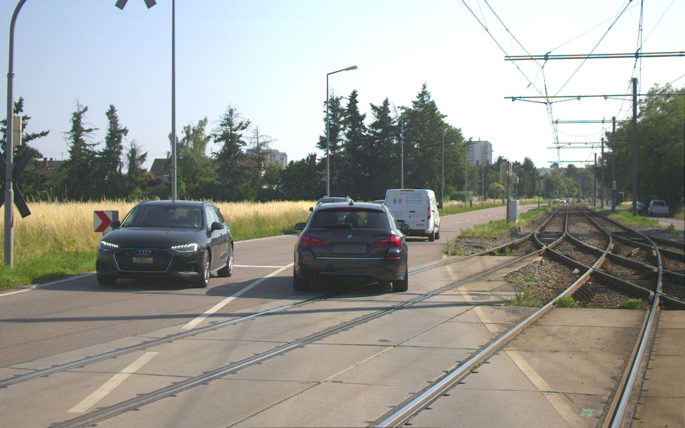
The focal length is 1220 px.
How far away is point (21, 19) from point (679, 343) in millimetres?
14109

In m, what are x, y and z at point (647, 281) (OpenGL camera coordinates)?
(6.29, -1.47, -25.01)

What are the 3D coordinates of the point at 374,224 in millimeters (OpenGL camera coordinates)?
(519, -225, -18692)

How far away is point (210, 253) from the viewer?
2039cm

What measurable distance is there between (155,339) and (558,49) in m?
39.1

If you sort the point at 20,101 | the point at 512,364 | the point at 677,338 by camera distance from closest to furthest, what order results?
the point at 512,364 < the point at 677,338 < the point at 20,101

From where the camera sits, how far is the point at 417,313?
52.7 ft

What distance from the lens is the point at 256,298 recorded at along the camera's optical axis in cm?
1817

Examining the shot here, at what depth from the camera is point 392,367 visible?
11122 millimetres

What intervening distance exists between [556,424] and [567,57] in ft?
140

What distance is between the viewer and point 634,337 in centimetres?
1345

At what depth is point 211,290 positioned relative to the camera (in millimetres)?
19523

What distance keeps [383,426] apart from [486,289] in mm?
12041

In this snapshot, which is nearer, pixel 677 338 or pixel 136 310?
pixel 677 338

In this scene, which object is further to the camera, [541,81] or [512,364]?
[541,81]

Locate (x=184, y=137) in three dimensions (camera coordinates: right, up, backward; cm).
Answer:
(-466, 216, -3670)

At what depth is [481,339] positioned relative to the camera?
43.5ft

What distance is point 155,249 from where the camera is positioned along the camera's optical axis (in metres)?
20.2

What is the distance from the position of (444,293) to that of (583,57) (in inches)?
1259

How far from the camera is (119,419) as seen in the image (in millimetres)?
8438

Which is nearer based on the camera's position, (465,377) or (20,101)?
(465,377)

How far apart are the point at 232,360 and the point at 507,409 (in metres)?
3.42

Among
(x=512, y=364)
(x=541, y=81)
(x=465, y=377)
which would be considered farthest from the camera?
(x=541, y=81)
